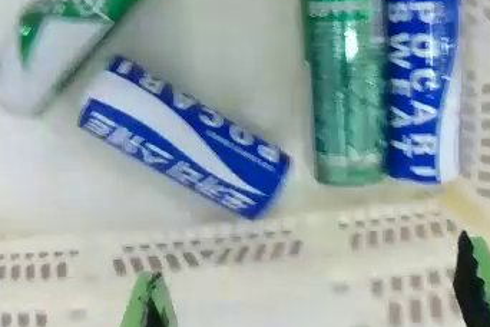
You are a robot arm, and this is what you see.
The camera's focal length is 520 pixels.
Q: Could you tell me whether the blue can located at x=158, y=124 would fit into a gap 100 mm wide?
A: yes
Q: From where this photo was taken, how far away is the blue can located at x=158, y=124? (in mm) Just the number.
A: 297
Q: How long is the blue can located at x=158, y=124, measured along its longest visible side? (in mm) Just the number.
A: 127
